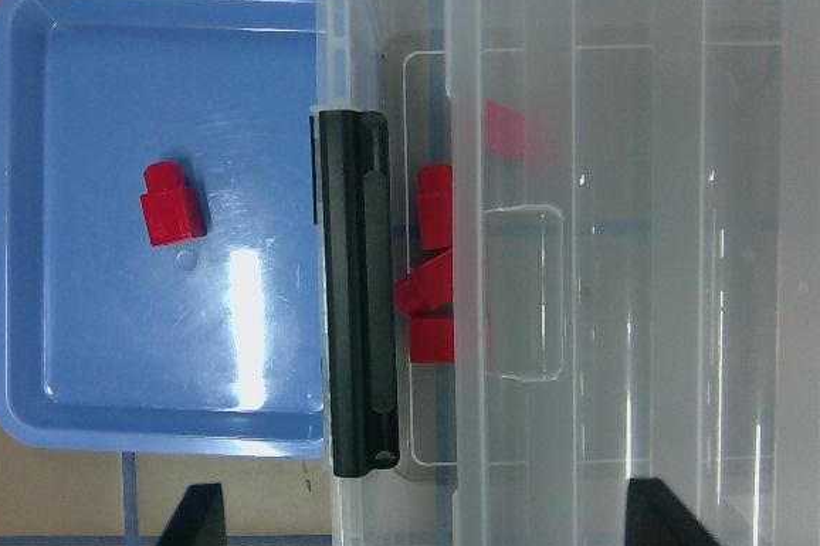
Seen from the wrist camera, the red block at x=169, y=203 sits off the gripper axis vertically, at 62 mm up.
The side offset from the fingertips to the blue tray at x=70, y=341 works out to 241 mm to the left.
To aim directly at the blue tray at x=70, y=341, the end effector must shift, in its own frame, down.
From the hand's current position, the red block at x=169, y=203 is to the left.
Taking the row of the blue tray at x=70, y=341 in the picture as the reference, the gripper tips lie below it.
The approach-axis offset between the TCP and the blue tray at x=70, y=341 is 332 mm.
